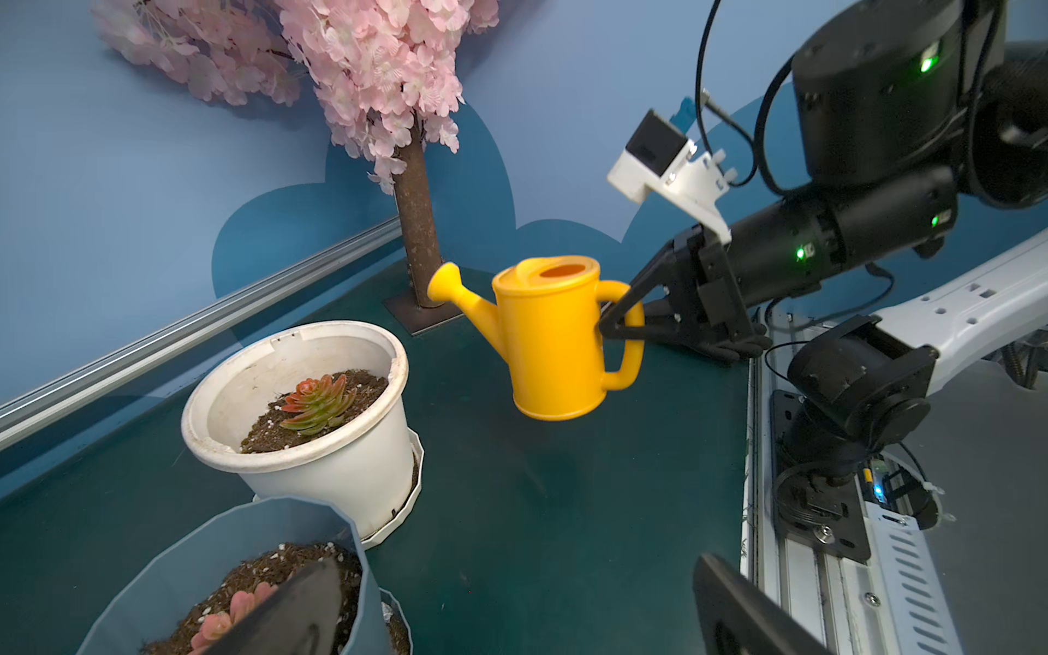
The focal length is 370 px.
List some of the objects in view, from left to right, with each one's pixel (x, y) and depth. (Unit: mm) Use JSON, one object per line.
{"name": "blue plastic flower pot", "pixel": [149, 609], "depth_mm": 205}
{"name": "pink succulent", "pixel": [214, 626], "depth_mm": 204}
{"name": "green red succulent", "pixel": [316, 405], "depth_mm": 313}
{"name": "white plastic flower pot", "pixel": [369, 468], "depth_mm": 295}
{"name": "artificial cherry blossom tree", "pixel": [382, 72], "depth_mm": 408}

